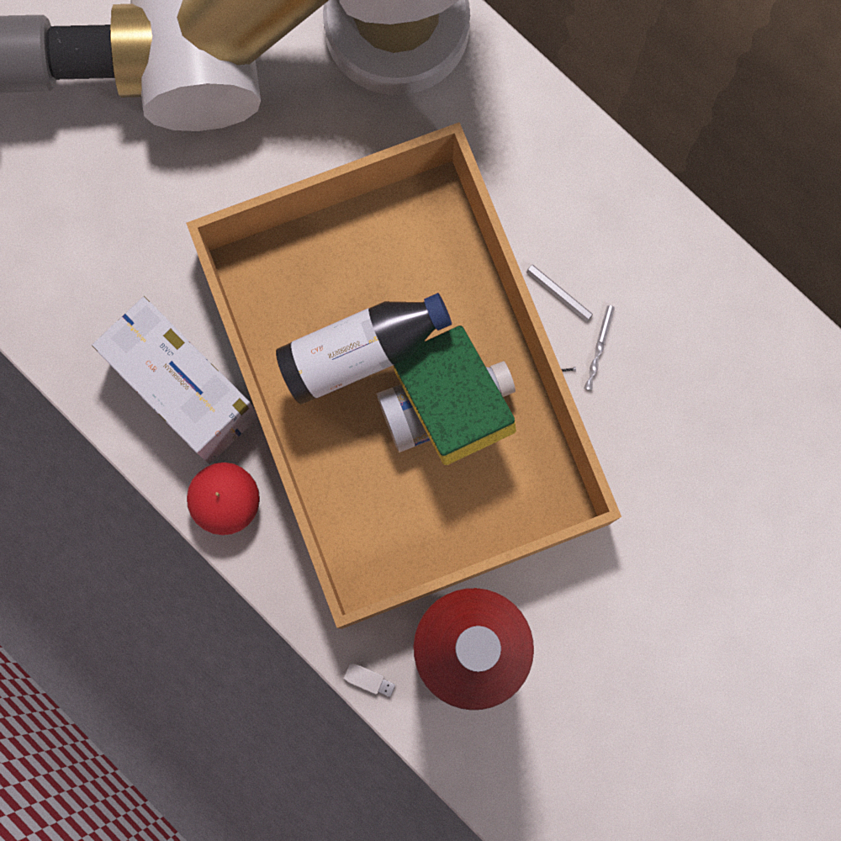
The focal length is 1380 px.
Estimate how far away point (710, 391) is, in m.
1.272
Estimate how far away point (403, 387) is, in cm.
121.1
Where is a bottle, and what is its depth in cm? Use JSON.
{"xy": [358, 346], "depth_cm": 116.1}
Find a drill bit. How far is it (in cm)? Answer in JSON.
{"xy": [600, 345], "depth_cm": 127.3}
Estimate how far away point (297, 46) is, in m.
1.326
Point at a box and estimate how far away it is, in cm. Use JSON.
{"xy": [176, 380], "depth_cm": 119.5}
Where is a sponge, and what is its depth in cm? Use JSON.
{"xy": [455, 396], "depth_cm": 117.8}
